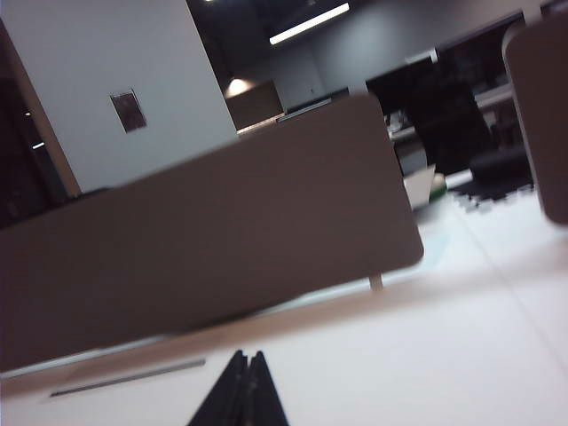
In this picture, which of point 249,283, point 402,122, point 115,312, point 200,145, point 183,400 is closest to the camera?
point 183,400

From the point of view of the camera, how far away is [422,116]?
2940 mm

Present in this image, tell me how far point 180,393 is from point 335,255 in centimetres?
35.2

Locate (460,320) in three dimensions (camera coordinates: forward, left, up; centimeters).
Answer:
(57.3, -24.2, -15.4)

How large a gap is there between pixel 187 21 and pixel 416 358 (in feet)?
8.52

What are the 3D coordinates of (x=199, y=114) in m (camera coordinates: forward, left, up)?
(2.615, 0.581, 0.626)

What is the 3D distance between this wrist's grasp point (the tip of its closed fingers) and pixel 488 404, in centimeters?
42.0

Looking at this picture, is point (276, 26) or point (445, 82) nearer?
point (445, 82)

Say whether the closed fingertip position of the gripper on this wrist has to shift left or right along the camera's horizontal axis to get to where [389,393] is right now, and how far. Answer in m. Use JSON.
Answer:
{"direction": "right", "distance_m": 0.129}

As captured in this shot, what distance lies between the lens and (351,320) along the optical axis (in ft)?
2.23

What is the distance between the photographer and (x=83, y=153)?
2.26 metres

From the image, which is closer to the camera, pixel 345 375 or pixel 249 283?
pixel 345 375

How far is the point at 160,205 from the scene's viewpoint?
2.626ft

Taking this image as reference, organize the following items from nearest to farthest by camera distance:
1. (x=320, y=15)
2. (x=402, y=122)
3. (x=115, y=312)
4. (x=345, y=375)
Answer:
(x=345, y=375)
(x=115, y=312)
(x=402, y=122)
(x=320, y=15)

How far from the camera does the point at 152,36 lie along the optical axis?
244.9 centimetres

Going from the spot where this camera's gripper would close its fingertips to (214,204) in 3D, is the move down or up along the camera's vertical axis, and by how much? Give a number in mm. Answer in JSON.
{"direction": "up", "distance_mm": 51}

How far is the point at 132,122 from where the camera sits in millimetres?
2398

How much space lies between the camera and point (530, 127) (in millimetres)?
647

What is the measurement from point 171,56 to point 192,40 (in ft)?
0.60

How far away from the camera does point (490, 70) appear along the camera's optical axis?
3.76 m

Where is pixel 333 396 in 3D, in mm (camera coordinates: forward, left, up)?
(518, -56, -236)

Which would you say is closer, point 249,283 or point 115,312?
point 249,283

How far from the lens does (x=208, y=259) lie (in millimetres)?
813

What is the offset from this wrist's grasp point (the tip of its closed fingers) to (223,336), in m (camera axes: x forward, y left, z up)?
(0.710, 0.122, -0.212)

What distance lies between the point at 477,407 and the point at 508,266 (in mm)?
319

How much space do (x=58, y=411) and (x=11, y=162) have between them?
347.5 cm

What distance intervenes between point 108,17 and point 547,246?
248.5 centimetres
